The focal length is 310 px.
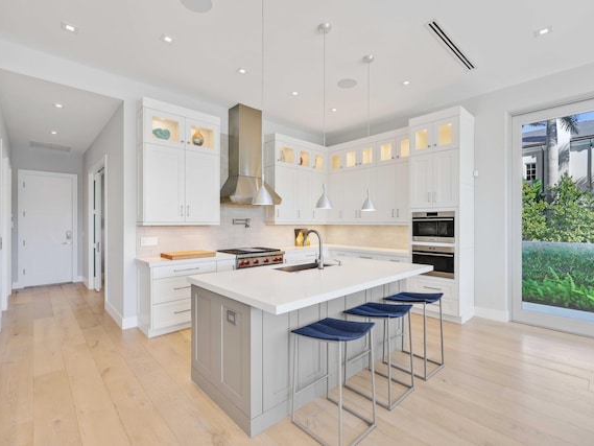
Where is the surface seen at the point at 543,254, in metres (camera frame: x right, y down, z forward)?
(3.07, 0.39, 3.89)

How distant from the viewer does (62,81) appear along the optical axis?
3291mm

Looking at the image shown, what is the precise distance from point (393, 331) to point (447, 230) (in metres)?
1.69

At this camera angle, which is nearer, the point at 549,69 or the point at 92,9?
the point at 92,9

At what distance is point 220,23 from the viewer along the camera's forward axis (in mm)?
2717

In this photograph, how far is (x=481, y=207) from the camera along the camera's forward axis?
4.24 m

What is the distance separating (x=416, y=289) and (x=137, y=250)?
3779mm

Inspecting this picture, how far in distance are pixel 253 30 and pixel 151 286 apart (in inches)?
112

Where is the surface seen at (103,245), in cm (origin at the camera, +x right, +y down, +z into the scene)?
(-368, 44, 589)

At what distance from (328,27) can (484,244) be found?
337cm

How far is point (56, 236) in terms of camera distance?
6.38 metres

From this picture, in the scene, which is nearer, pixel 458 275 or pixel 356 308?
pixel 356 308

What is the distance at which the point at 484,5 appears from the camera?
8.21 ft

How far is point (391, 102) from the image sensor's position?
180 inches

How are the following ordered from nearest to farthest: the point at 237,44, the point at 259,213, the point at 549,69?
the point at 237,44, the point at 549,69, the point at 259,213

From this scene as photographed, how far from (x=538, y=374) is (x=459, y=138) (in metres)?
2.70

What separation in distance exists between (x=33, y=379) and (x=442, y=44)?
15.5ft

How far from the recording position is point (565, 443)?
73.6 inches

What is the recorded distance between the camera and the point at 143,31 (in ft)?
9.23

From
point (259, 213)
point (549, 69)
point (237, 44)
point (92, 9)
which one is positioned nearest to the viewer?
point (92, 9)

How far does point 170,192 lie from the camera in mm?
3844

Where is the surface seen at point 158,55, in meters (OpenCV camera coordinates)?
(-1.45, -1.74, 3.23)

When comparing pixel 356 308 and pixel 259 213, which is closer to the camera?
pixel 356 308
